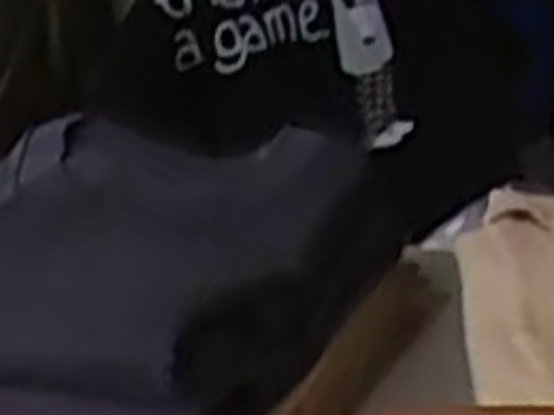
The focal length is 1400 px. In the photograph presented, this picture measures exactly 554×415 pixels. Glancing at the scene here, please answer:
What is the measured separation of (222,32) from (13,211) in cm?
80.2

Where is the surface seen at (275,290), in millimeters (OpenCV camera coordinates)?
(-1, 41, 687)

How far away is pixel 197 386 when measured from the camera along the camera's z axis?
2.034 ft

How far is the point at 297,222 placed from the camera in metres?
0.801

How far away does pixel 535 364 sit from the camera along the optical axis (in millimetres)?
614

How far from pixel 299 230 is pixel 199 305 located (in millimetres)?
177

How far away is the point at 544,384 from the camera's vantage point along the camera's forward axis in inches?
23.89

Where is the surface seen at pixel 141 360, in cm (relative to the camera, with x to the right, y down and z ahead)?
(-5.9, 6.7, 61.1)

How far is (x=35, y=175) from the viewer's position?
834 mm

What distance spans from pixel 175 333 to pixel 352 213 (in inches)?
9.42

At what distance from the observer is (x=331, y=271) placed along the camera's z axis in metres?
0.800

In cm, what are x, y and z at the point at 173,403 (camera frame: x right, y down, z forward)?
(-4.5, 8.6, 61.3)

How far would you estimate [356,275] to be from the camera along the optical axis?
0.824 m

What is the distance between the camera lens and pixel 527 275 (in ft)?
2.202

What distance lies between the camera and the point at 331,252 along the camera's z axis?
0.798 meters

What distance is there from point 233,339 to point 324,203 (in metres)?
0.193
